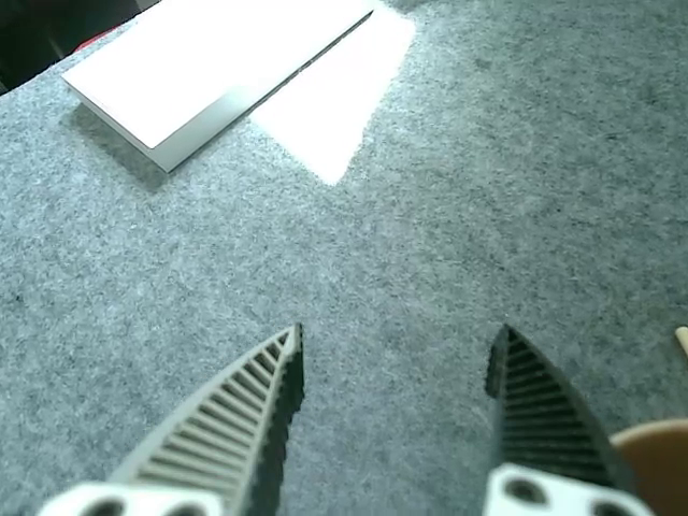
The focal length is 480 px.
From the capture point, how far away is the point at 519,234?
23.8 cm

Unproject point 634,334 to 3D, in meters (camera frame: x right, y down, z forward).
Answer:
(0.125, 0.032, 0.208)

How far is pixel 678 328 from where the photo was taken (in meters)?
0.21

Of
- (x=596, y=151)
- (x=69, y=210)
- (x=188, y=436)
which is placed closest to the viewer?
(x=188, y=436)

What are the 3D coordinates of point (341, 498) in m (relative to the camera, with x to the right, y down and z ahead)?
(0.000, 0.093, 0.190)

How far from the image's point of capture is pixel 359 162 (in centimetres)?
27.2

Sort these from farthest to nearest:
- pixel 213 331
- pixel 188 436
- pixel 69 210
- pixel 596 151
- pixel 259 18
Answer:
pixel 259 18, pixel 69 210, pixel 596 151, pixel 213 331, pixel 188 436

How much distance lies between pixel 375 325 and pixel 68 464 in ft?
0.48

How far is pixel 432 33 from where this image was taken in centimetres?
31.9

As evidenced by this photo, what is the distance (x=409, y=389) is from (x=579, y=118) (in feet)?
0.59

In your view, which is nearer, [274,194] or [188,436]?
[188,436]

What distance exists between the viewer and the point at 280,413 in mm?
104

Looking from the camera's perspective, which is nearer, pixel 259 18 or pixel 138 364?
pixel 138 364

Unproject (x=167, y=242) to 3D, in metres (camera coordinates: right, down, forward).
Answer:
(-0.093, -0.009, 0.260)

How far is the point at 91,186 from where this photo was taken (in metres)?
0.29

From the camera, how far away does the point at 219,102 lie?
284 millimetres

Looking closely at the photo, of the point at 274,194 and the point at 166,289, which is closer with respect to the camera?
the point at 166,289

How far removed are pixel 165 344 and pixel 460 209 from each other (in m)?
0.16

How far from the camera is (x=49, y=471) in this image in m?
0.21

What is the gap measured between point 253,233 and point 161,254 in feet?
0.16

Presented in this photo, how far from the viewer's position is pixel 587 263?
22.6 cm

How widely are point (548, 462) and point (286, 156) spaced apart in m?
0.23

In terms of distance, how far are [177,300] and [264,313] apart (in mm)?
46
